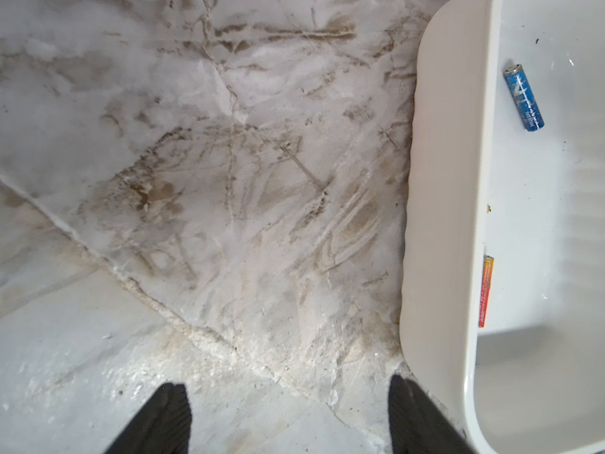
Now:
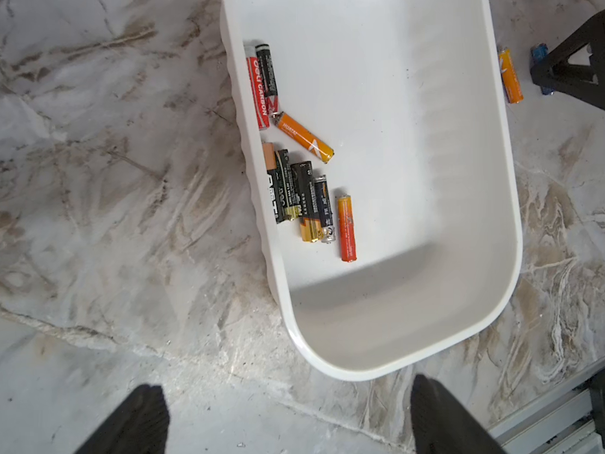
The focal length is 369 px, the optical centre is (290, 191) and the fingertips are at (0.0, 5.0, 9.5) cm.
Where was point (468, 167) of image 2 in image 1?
out of view
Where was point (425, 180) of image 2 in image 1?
[555, 260]
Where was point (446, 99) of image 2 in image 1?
[604, 185]
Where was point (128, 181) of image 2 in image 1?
[292, 183]
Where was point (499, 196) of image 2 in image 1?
out of view
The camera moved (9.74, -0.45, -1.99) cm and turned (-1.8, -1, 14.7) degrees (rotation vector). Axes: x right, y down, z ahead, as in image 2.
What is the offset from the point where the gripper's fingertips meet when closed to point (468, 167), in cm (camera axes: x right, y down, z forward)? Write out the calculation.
Same point in image 1: out of view, so can't triangulate
Depth by eye ≈ 25.2 cm
Right of the camera = (x - centre x) * depth / focal length = (468 - 290) * 25.2 / 369 = 12.2 cm
Down from the camera = (y - centre y) * depth / focal length = (167 - 191) * 25.2 / 369 = -1.6 cm
Offset = (right, down, depth) - fingertips = (12.2, -1.6, 25.2) - (0.0, 5.0, 9.5) = (12.2, -6.6, 15.7) cm
Between the fingers? no
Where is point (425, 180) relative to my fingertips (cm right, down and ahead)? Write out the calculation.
Same point in image 1: (555, 260)
Lens distortion: small
Without the rotation = (555, 260) rotated by (1.8, 1, -14.7) degrees = (572, 178)
Parallax in x = 572 - 425 = 147 px
Pixels from centre = 572 - 290 = 282 px
Depth = (focal length * move right - pixels from centre * move ahead) / parallax = (369 * 9.74 - 282 * (-1.99)) / 147 = (3594.06 - (-561.18)) / 147 = 4155.24 / 147 = 28.3 cm
Right of the camera = (x - centre x) * depth / focal length = (425 - 290) * 28.3 / 369 = 10.4 cm
Down from the camera = (y - centre y) * depth / focal length = (180 - 191) * 28.3 / 369 = -0.8 cm
Offset = (right, down, depth) - fingertips = (10.4, -0.8, 28.3) - (0.0, 5.0, 9.5) = (10.4, -5.8, 18.8) cm
Between the fingers? no
